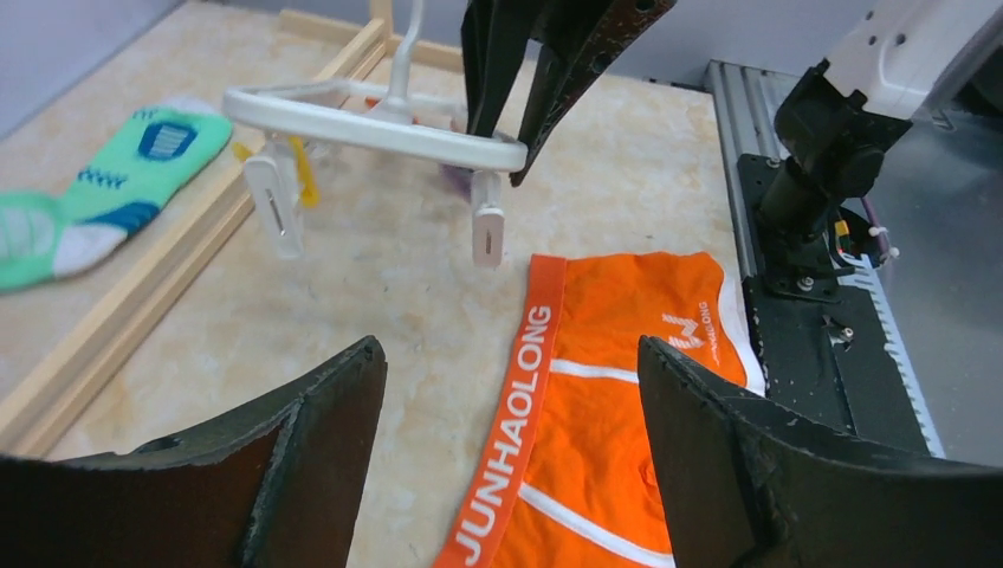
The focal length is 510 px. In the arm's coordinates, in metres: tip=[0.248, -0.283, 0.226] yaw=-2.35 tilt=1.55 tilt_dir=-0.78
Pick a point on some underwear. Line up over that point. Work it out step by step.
Underwear: pixel (562, 502)
Going straight down, the gripper lands at: (503, 529)
Gap right in the image: about 0.036 m
Gap up in the image: about 0.015 m
Image right, in the arm's axes = (cos(yaw), sin(yaw)) = (cos(-2.35), sin(-2.35)) = (-0.703, -0.711)
Image up, in the arm's axes = (-sin(yaw), cos(yaw)) = (0.711, -0.703)
Move = gap right * image right + gap up * image up = 0.036 * (-0.703, -0.711) + 0.015 * (0.711, -0.703) = (-0.015, -0.036) m
New position = tip + move = (0.248, -0.283) + (-0.015, -0.036) = (0.233, -0.319) m
Distance to move = sqrt((-0.015)^2 + (-0.036)^2) = 0.039 m
Lined up already (within 0.02 m)? 0.039 >= 0.02, so no
